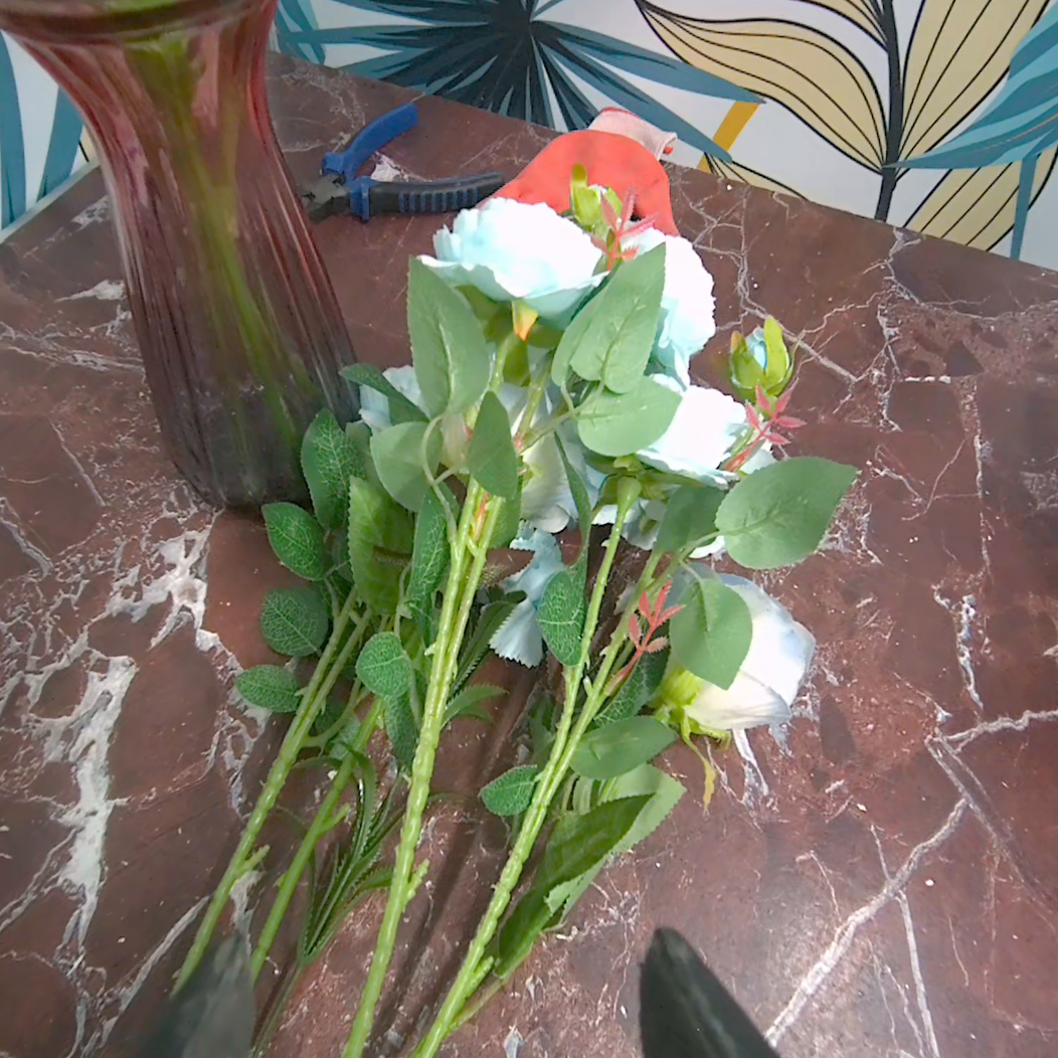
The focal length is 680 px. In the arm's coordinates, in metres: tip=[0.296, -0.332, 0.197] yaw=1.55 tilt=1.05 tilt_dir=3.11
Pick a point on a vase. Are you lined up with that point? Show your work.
Vase: at (155, 45)
Going straight down, the gripper lands at: (437, 1007)
Error right in the picture ≈ -0.078 m
Error up in the picture ≈ 0.202 m
Picture right, in the arm's axes = (cos(yaw), sin(yaw)) = (cos(1.55), sin(1.55)) = (0.021, 1.000)
Picture up, in the arm's axes = (-sin(yaw), cos(yaw)) = (-1.000, 0.021)
Move = error right * picture right + error up * picture up = -0.078 * (0.021, 1.000) + 0.202 * (-1.000, 0.021) = (-0.204, -0.074) m
Target = tip + move = (0.296, -0.332) + (-0.204, -0.074) = (0.092, -0.406) m
Length of the move = sqrt((-0.204)^2 + (-0.074)^2) = 0.217 m
Lined up (within 0.02 m)? 0.217 >= 0.02, so no
